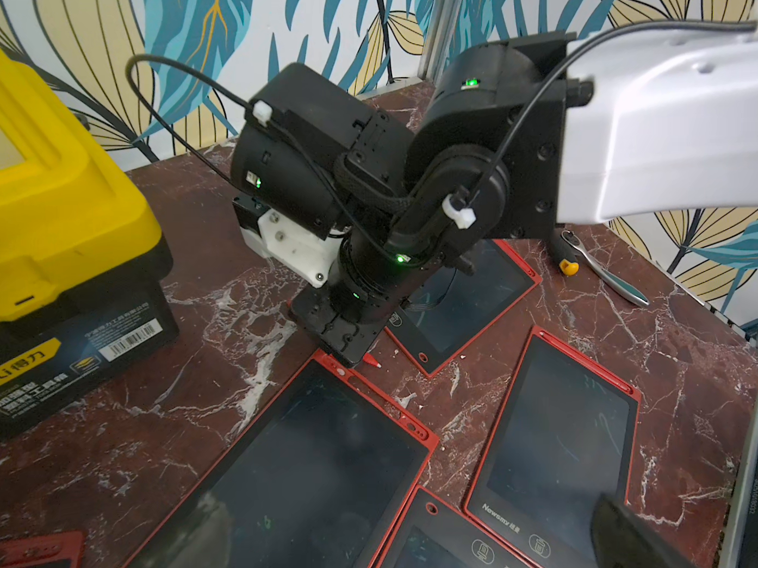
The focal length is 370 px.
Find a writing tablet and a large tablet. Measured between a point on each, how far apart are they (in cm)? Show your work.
Writing tablet: pixel (455, 306), depth ≈ 43.3 cm
Large tablet: pixel (557, 453), depth ≈ 36.8 cm
Offset in the image plane ≈ 16.7 cm
Depth offset = 43.3 − 36.8 = 6.5 cm
Straight-line distance = √(offset in the image plane² + depth offset²) = √(16.7² + 6.5²) = 17.9 cm
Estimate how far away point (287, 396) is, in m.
0.332
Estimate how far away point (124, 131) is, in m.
0.420
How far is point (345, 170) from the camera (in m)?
0.179
